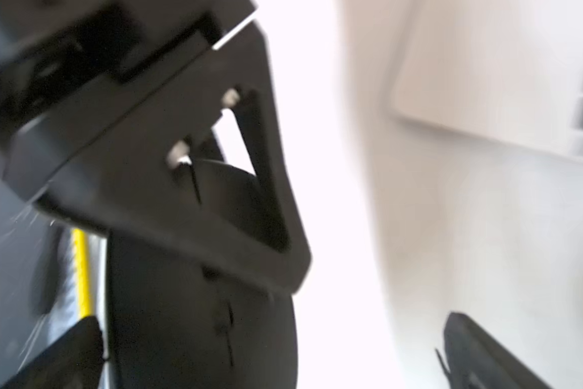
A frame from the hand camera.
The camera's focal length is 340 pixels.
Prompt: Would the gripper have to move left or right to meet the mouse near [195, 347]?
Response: The mouse near [195, 347] is positioned to the gripper's left.

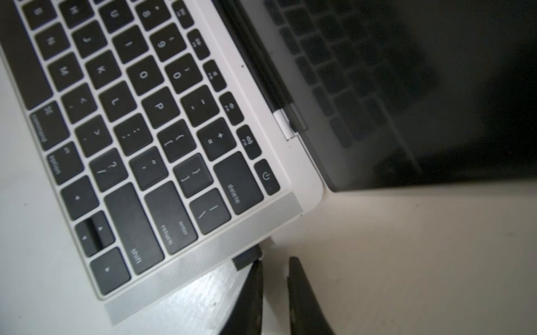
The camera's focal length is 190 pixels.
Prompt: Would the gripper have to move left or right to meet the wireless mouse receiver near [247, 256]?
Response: The wireless mouse receiver near [247, 256] is positioned to the gripper's left.

